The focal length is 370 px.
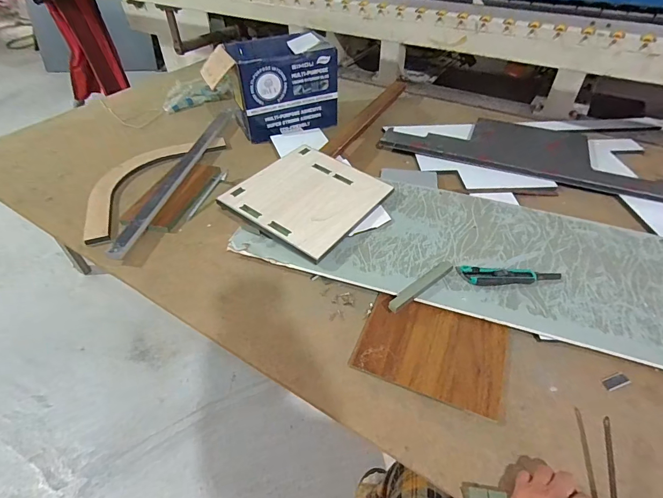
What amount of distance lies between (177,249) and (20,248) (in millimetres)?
981

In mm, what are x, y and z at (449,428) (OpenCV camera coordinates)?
(174, 264, 550)

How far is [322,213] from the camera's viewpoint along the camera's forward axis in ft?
2.639

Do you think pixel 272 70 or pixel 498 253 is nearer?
pixel 498 253

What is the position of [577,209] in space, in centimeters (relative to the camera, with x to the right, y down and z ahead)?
(60.8, -9.9, 92.2)

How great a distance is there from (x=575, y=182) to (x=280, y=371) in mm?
888

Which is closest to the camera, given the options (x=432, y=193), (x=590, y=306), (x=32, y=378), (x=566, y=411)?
(x=566, y=411)

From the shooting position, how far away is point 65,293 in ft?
4.324

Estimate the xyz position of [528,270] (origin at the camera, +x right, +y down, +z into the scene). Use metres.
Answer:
(0.375, 0.040, 0.712)

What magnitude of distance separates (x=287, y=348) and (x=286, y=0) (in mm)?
1073

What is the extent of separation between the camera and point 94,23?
5.721 ft

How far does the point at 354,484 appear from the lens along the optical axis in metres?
0.962

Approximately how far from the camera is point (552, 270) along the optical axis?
28.71 inches

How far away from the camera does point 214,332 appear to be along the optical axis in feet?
2.183

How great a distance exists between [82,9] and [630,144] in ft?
7.199

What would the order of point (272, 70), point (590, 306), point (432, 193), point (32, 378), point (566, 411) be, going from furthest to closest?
1. point (32, 378)
2. point (272, 70)
3. point (432, 193)
4. point (590, 306)
5. point (566, 411)

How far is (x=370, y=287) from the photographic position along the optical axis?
0.708 metres

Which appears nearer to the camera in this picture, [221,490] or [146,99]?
[221,490]

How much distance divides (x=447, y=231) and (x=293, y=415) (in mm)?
692

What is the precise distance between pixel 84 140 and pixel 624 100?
1729 mm

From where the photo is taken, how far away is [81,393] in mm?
1117

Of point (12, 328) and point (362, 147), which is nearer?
point (362, 147)

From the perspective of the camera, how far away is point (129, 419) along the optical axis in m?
1.084
